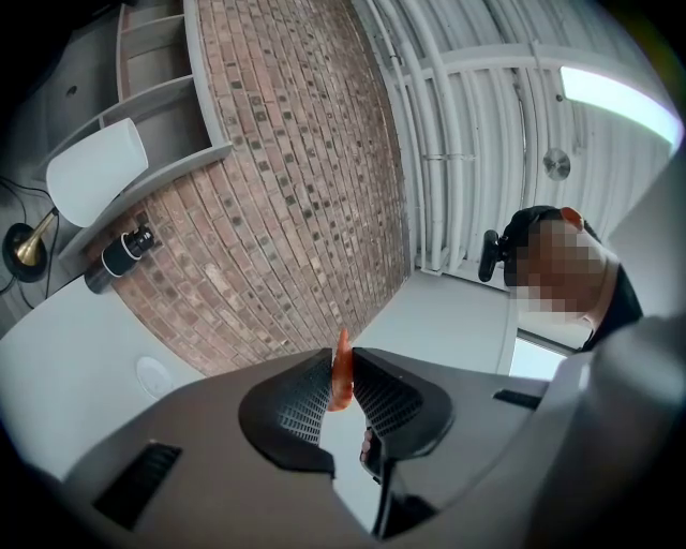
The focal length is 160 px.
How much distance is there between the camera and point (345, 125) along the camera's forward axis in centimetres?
71.0

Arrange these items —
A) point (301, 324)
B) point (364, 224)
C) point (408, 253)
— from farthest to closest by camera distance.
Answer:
point (408, 253), point (364, 224), point (301, 324)

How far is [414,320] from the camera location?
1.36 metres

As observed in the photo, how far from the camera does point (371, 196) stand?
99.1 cm

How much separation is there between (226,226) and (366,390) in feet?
2.10

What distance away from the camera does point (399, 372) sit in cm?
7.2

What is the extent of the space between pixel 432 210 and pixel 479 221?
0.62 meters

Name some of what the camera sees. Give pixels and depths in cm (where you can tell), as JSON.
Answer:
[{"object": "plate", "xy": [154, 376]}, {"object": "orange-pink shrimp", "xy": [340, 374], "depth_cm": 10.4}]

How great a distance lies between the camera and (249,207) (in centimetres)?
53.8

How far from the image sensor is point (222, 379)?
0.06 m

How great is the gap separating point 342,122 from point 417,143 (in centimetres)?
67.6

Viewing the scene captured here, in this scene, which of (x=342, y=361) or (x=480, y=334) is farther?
(x=480, y=334)

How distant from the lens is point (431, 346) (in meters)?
1.14

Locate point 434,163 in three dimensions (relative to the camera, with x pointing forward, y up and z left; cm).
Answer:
(96.1, 79.5, -68.0)

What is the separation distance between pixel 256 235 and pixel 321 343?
778 mm

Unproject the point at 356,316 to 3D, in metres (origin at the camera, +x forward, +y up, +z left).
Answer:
(1.211, -0.346, -0.112)

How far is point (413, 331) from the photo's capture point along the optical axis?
1.27 m

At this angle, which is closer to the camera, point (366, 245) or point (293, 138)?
point (293, 138)
